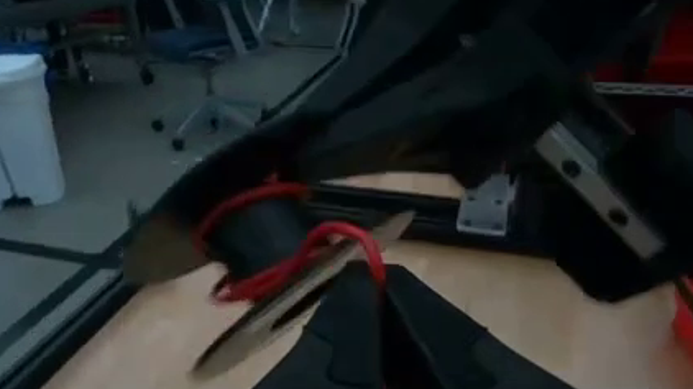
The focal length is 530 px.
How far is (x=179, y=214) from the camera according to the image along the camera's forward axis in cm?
12.0

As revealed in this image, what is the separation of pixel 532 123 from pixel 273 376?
12.3cm

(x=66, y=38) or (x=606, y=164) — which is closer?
(x=606, y=164)

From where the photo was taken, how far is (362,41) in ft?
0.493

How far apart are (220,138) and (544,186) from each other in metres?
2.927

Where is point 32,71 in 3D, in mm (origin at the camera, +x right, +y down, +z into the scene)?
(-1283, -502, 2131)

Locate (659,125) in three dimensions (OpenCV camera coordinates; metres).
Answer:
(0.090, -0.020, 0.153)

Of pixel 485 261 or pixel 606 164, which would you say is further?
pixel 485 261

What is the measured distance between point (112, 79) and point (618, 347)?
436.9cm

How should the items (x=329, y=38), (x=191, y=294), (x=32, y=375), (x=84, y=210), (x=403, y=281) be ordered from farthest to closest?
(x=329, y=38)
(x=84, y=210)
(x=191, y=294)
(x=32, y=375)
(x=403, y=281)

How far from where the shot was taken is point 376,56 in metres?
0.148

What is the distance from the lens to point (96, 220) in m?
2.220

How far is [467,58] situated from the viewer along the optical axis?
0.498 ft

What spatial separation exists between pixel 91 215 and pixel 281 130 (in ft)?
7.815

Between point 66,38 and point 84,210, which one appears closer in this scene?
point 84,210

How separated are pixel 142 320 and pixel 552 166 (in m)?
0.403

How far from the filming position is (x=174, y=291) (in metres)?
0.509

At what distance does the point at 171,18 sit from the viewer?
10.256 feet

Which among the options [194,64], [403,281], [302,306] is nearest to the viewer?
[403,281]

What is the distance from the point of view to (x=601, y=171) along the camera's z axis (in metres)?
0.164

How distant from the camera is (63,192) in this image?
243.7 centimetres

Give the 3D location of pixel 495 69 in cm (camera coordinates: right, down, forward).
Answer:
(4.2, -3.5, 15.0)

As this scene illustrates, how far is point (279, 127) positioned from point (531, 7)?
0.303ft
